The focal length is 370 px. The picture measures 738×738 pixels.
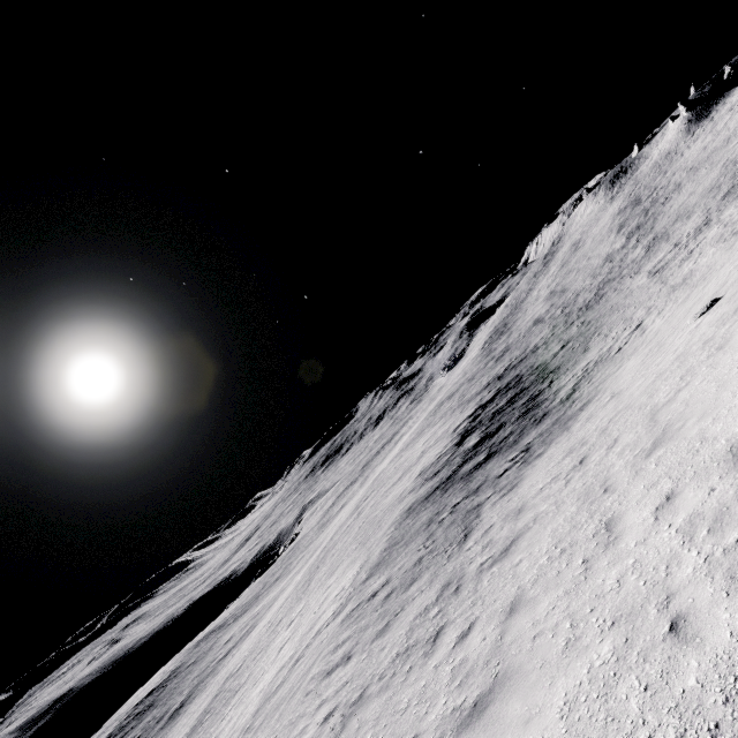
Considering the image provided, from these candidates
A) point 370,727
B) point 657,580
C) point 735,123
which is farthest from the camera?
point 735,123

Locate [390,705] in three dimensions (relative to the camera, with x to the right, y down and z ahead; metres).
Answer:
(0.39, 6.07, 6.67)

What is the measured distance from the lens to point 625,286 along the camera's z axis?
103 ft

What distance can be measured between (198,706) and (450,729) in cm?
4010

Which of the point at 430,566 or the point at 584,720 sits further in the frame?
the point at 430,566

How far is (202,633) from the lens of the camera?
64.4 metres

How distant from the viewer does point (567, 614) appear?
203 inches

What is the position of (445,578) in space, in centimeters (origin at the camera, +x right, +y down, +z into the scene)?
(205, 561, 988)

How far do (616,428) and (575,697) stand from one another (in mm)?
7884

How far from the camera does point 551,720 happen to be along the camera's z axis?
3900mm

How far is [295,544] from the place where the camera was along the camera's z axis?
245 feet

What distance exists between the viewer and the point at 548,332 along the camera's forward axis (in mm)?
40594

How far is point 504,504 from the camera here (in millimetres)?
11609

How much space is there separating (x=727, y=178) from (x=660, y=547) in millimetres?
44992

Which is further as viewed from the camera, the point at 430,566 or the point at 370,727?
the point at 430,566

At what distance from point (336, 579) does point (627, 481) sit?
1765 cm

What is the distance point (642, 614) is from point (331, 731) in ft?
22.6

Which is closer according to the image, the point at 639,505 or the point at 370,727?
the point at 639,505

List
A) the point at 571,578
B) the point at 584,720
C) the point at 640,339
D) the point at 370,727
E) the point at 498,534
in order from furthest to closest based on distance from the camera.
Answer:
the point at 640,339 → the point at 498,534 → the point at 370,727 → the point at 571,578 → the point at 584,720

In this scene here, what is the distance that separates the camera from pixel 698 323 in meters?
12.0

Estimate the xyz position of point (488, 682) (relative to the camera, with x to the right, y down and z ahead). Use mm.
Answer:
(1683, 4415, 5203)

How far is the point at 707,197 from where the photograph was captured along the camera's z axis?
34.0 metres

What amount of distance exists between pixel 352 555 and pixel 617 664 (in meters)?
19.9
